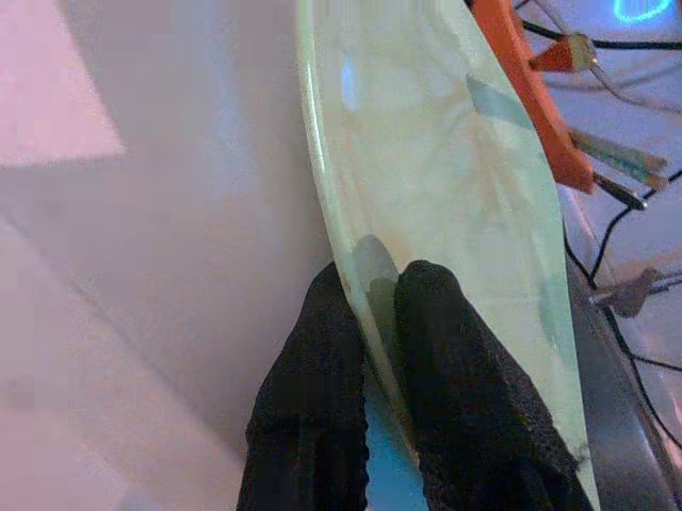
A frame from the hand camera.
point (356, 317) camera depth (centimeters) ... 7.5
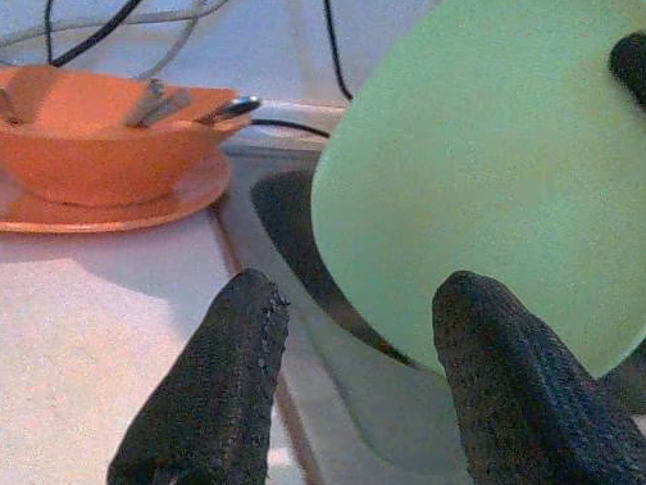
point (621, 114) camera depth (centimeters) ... 23.5
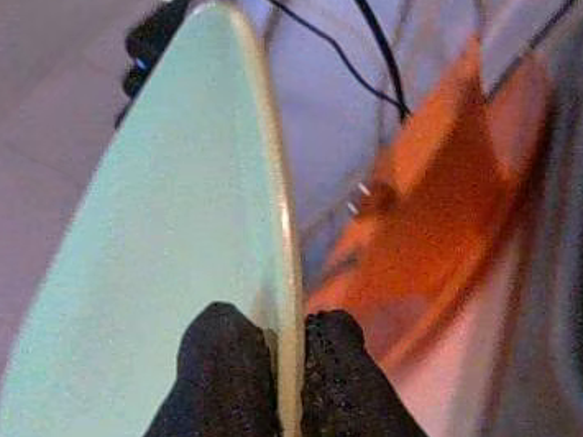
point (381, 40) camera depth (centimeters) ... 54.1
